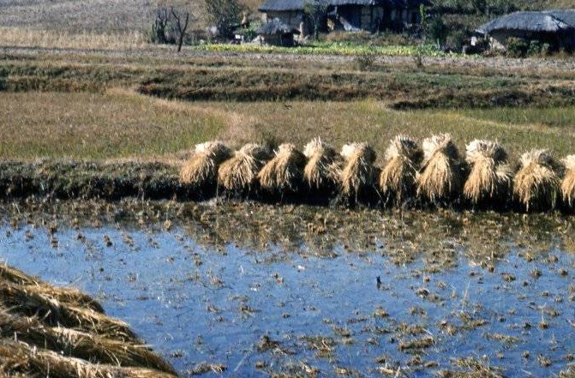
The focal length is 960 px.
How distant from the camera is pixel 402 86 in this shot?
81.1 feet

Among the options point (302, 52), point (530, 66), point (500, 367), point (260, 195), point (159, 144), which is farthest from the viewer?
point (302, 52)

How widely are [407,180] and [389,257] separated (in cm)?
296

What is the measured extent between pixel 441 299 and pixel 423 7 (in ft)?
135

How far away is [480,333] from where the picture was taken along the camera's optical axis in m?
8.39

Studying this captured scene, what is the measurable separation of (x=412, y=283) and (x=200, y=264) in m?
2.38

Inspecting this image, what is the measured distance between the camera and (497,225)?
41.8ft

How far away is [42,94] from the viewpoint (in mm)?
24197

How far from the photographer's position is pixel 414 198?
1376 cm

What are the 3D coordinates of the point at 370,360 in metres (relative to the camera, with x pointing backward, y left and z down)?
(-7.77, -0.67, 1.38)

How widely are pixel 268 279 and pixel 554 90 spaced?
1612 centimetres

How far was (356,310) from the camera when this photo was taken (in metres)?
9.04

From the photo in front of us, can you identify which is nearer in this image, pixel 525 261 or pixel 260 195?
pixel 525 261

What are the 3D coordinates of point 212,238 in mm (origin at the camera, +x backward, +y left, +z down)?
(-11992, 924, 615)

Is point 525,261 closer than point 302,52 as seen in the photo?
Yes

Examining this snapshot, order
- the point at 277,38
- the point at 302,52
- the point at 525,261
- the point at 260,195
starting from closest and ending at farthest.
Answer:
the point at 525,261, the point at 260,195, the point at 302,52, the point at 277,38

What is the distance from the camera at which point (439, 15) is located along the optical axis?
51535mm

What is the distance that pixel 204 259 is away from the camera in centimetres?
1094

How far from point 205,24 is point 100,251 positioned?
46122 millimetres

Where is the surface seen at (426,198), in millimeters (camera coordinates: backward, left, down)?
(-13763, -1992, 135)

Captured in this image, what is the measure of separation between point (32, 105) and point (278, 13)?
34314 millimetres

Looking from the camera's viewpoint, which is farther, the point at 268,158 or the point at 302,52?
the point at 302,52

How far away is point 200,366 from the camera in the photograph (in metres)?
7.57
